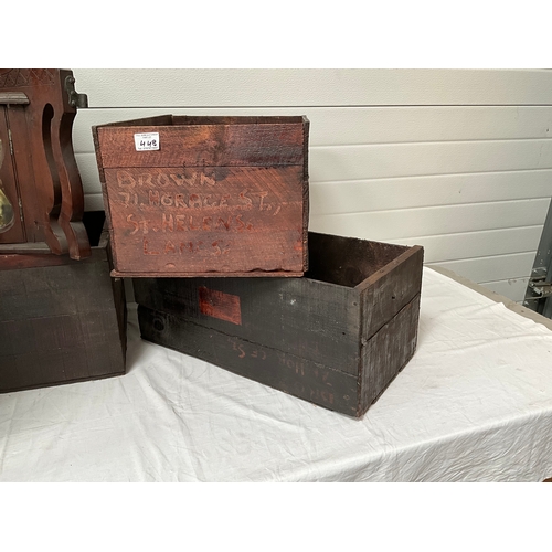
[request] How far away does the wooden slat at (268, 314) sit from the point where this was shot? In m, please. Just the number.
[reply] 1.29
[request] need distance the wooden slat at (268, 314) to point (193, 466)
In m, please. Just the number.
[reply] 0.29
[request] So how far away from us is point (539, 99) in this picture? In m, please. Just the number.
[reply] 1.87
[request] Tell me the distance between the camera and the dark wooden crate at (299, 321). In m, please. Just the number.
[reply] 1.25
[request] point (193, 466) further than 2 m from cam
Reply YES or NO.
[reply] NO
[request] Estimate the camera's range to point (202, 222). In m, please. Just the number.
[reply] 1.23
